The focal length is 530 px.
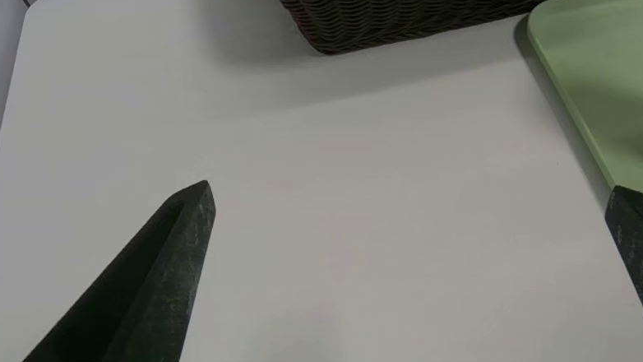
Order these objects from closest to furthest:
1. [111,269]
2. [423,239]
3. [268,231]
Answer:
1. [111,269]
2. [423,239]
3. [268,231]

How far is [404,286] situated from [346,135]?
0.13 m

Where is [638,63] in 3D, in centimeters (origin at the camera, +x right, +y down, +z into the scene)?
(24.3, -9.0, 38.9)

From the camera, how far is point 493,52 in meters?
0.42

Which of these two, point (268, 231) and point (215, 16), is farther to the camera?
point (215, 16)

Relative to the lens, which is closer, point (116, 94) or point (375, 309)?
point (375, 309)

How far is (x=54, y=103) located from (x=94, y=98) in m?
0.03

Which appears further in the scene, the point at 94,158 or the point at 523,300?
the point at 94,158

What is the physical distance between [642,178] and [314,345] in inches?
9.42

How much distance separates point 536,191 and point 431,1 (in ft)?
0.54

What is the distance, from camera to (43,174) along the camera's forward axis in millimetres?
418

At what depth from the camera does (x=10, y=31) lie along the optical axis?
0.52 m

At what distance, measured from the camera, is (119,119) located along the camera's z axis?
0.44 m

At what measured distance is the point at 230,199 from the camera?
377 mm

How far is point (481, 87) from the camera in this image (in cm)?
40.0

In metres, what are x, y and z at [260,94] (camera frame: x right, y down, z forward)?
(-0.047, -0.068, 0.431)

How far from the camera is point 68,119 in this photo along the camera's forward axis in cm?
44.8

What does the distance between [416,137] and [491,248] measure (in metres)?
0.10

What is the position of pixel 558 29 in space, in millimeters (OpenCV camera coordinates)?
(193, -123, 421)

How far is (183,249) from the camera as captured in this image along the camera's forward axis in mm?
104

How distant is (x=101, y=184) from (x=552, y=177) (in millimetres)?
321

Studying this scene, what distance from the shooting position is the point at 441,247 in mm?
329

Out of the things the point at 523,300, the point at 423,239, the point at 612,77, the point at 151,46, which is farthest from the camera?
the point at 151,46
